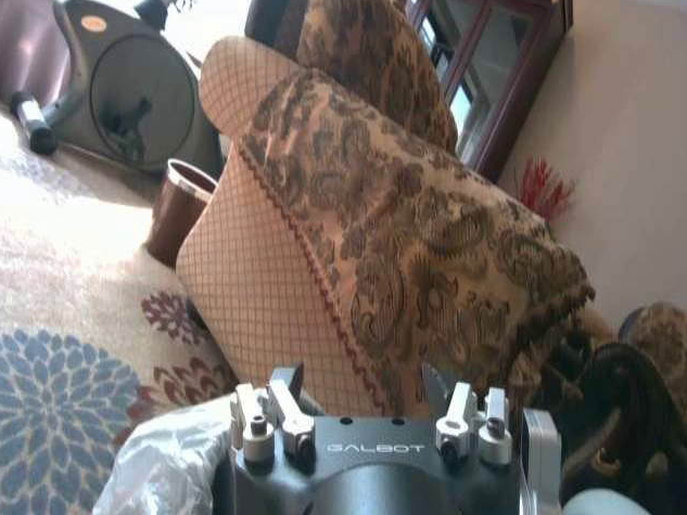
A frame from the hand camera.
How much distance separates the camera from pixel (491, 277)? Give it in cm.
That's 49.3 centimeters.
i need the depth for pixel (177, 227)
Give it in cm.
126.6 centimeters or so.
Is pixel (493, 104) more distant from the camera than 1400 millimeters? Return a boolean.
True
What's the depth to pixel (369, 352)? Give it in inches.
20.8 inches from the camera.
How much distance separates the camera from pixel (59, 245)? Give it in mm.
1027 millimeters from the camera.
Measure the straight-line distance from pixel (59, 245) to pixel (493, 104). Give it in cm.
~259.9 centimeters
